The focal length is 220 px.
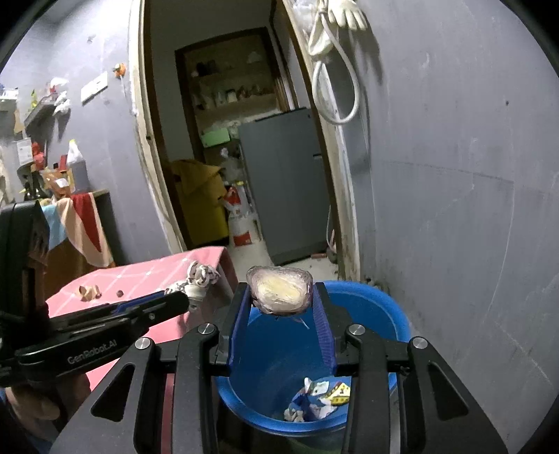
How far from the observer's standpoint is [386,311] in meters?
0.265

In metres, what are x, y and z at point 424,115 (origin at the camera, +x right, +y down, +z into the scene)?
(0.364, -0.290, 0.380)

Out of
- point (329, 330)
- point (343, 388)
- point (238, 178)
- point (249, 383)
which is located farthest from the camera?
point (238, 178)

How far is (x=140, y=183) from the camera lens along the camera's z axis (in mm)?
710

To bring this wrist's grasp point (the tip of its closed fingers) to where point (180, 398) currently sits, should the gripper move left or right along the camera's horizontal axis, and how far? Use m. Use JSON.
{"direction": "left", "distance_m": 0.028}

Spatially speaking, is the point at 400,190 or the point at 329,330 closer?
the point at 329,330

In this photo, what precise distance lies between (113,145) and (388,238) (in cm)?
118.1

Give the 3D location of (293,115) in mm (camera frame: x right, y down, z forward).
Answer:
(88, -637, 1035)

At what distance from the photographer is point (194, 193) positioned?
1633 millimetres

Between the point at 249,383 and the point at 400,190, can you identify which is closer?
the point at 249,383

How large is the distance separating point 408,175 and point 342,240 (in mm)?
444

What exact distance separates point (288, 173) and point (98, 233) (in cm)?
95.4

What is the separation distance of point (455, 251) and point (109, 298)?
2.587 feet

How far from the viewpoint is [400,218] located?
2.125 feet

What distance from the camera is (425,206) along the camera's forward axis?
49.6 cm

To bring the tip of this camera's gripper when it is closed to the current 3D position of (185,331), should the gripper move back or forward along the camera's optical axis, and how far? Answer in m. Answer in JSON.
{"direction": "forward", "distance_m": 0.088}

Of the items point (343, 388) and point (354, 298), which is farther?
point (343, 388)

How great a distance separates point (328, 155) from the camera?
809mm

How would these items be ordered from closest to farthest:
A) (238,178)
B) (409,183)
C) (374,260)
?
(409,183)
(374,260)
(238,178)

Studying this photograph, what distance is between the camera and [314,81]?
1.781 ft

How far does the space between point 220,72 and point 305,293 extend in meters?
2.285

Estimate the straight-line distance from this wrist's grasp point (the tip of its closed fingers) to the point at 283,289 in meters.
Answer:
0.024

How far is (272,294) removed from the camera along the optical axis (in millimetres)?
104

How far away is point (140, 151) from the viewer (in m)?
0.671

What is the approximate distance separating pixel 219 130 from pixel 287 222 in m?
1.139

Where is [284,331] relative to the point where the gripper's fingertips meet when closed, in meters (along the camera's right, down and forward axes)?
(0.011, 0.155, 0.254)

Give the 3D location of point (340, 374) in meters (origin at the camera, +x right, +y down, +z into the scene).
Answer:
(0.022, 0.051, 0.062)
